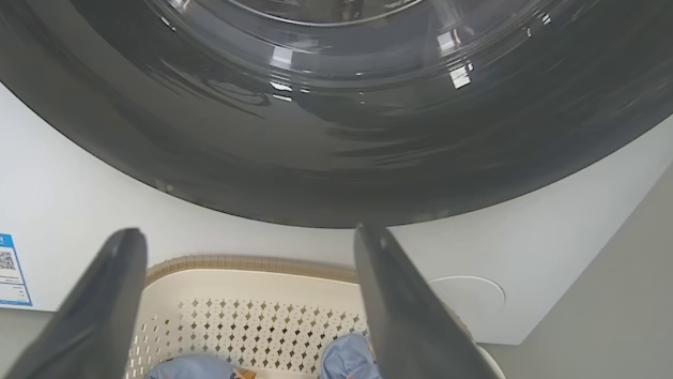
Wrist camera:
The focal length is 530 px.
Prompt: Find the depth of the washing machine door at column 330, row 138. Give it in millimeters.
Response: 337 mm

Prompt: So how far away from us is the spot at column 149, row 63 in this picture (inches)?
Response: 11.7 in

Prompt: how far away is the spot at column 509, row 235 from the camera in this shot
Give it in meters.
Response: 0.456 m

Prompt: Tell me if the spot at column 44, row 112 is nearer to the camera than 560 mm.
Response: Yes

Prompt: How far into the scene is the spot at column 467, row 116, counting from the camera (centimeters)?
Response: 33.2 cm

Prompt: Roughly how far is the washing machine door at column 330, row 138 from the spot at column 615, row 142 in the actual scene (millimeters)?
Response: 167 mm

